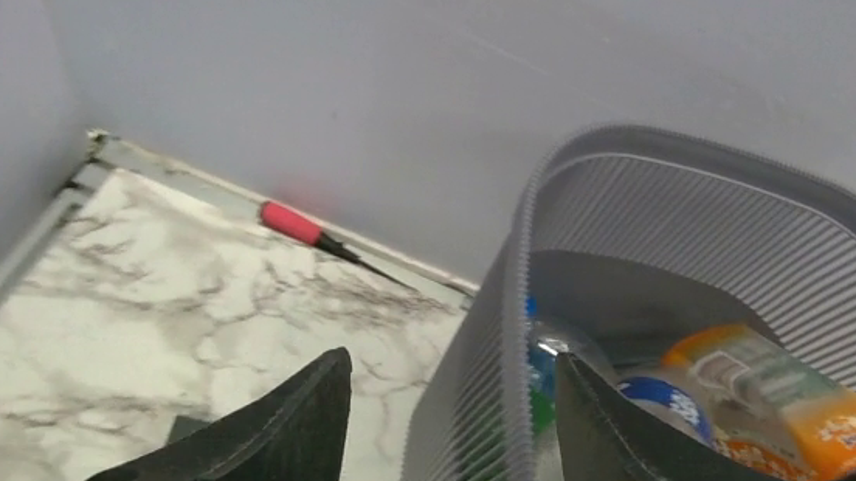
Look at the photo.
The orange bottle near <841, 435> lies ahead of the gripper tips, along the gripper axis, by 1.5 in.
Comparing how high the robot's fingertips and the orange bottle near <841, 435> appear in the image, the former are higher.
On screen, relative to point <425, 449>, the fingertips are higher.
